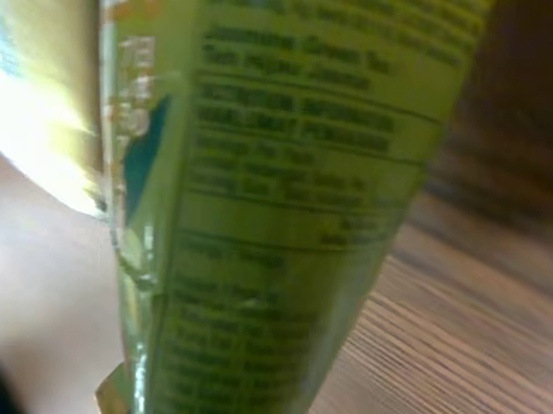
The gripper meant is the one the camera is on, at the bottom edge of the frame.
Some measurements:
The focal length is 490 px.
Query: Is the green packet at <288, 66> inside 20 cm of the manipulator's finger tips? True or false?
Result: True
